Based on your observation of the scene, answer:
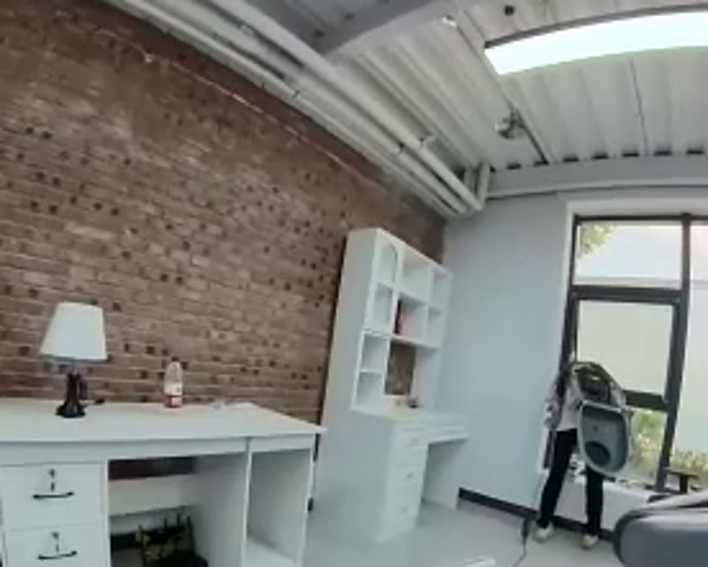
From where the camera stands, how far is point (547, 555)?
1759 mm

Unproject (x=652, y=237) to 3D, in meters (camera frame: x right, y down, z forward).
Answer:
(2.422, -0.508, 2.745)

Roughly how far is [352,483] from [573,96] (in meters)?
2.872

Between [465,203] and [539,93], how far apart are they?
1.139 meters

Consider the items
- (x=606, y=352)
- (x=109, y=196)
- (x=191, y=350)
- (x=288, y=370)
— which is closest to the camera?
(x=109, y=196)

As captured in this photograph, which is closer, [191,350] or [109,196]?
[109,196]

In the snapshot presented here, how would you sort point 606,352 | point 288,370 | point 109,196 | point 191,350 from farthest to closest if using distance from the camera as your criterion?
point 606,352 > point 288,370 > point 191,350 > point 109,196

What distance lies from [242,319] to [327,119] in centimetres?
136.0

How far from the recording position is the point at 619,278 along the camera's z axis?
9.353 feet

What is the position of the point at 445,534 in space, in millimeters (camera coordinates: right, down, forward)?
(563, 1565, 2040)

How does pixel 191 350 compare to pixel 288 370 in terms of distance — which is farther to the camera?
pixel 288 370

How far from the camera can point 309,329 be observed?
2481 mm

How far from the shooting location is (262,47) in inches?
78.13

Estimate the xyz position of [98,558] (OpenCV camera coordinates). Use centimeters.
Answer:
(-82.0, 78.1, 88.9)

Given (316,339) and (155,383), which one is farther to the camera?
(316,339)

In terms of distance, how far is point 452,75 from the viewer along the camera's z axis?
2.473m

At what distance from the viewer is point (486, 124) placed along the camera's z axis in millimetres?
2873

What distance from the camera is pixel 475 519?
7.646 feet

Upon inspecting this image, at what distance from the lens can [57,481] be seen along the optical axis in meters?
0.866

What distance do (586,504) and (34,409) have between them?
3029 millimetres

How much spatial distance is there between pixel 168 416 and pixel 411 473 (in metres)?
1.474

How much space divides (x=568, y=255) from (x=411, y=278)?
1.358m

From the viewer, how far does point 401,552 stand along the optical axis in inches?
70.17
